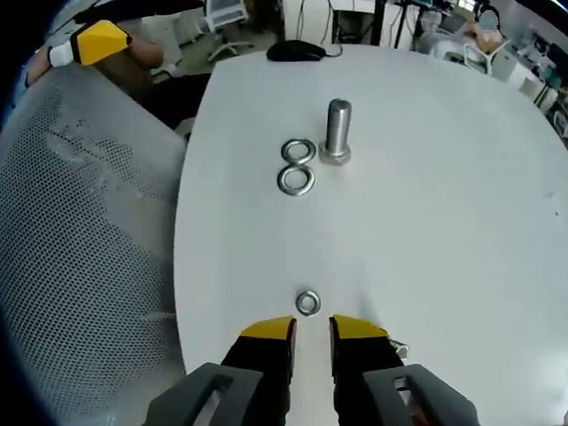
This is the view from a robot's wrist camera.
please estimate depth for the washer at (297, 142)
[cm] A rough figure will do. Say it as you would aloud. Twenty-two centimetres.
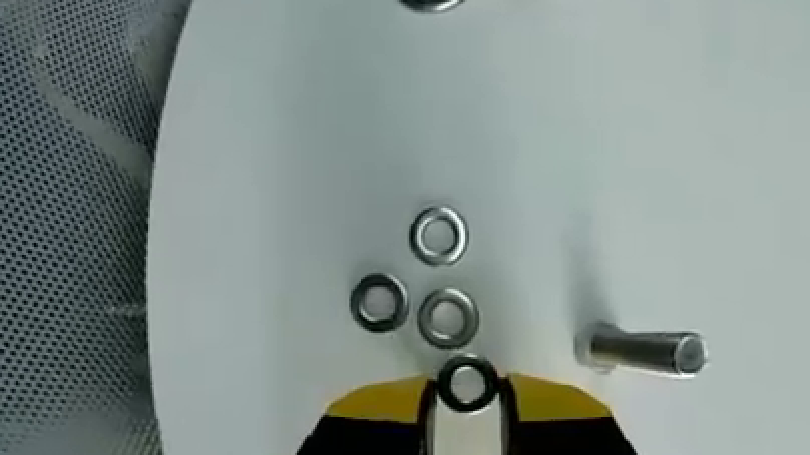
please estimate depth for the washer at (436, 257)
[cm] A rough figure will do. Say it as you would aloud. Fourteen centimetres.
